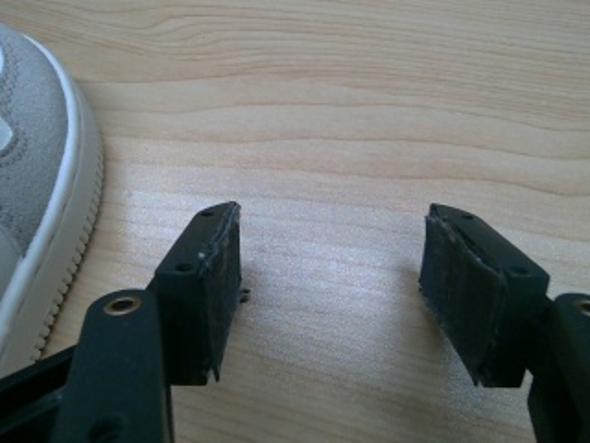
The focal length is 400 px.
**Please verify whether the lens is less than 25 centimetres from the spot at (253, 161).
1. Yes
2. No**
1

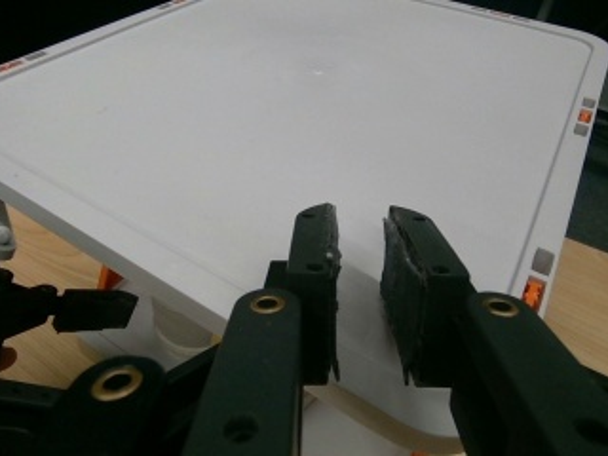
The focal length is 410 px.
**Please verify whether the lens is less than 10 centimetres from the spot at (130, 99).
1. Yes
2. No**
2

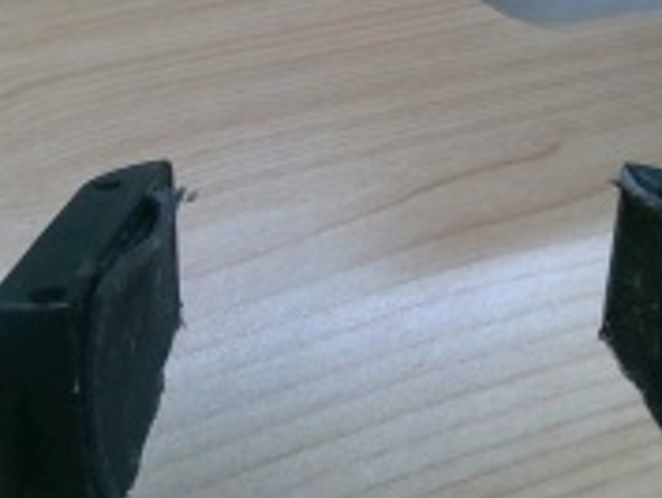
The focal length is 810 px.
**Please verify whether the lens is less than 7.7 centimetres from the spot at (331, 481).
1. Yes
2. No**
2

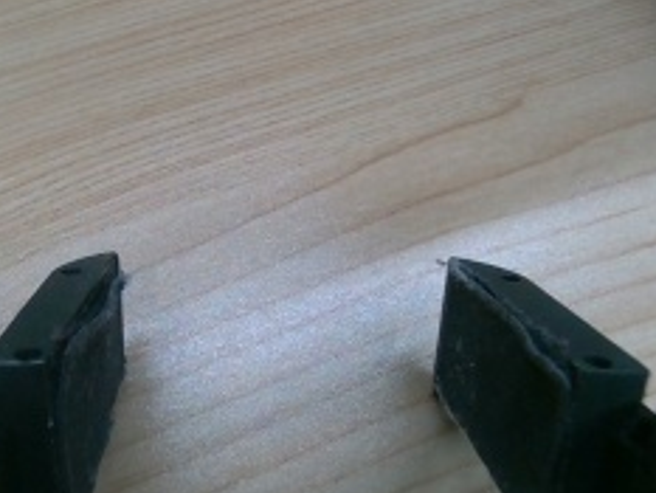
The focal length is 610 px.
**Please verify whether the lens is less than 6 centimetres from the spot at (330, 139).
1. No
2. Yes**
1

